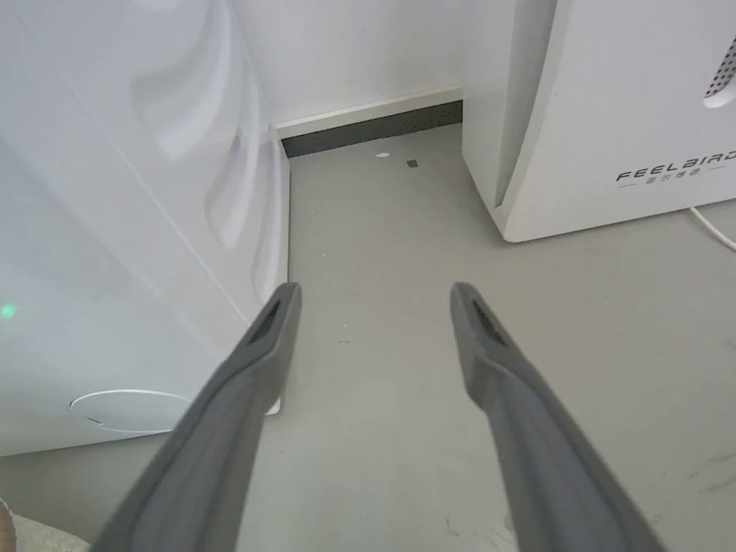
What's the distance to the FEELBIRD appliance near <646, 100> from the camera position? Approx. 33.5 centimetres.
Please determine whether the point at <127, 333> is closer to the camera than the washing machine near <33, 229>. Nope.
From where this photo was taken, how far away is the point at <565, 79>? Approx. 31.2 centimetres.
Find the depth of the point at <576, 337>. Approx. 41.5 centimetres.
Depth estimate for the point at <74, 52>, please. Approx. 18.2 centimetres.
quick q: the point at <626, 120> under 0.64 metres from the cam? Yep.
